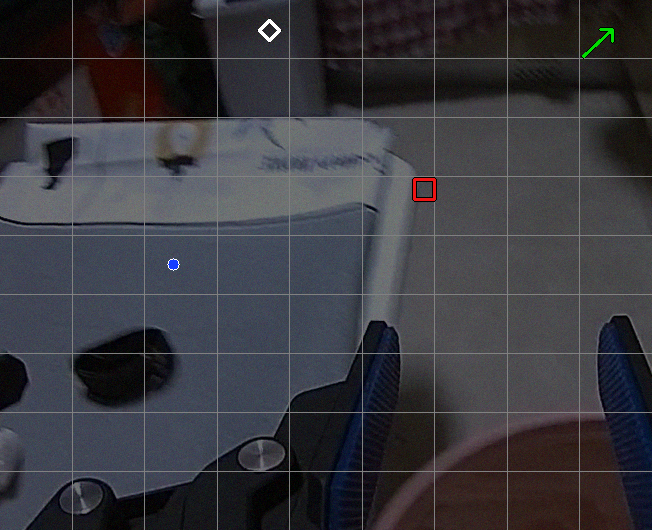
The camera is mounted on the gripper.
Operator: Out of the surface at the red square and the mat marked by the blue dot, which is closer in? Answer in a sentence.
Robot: Between the mat marked by the blue dot and the surface at the red square, the nearer to the camera turns out to be the mat marked by the blue dot.
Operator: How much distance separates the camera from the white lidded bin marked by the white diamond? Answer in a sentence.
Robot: Seen from the camera, the white lidded bin marked by the white diamond lies at a depth of 104 cm.
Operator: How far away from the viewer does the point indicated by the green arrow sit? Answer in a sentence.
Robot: The camera is separated from the point indicated by the green arrow by 110 cm.
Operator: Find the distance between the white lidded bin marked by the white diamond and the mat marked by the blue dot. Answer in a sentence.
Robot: distance from the white lidded bin marked by the white diamond to the mat marked by the blue dot is roughly 69 cm
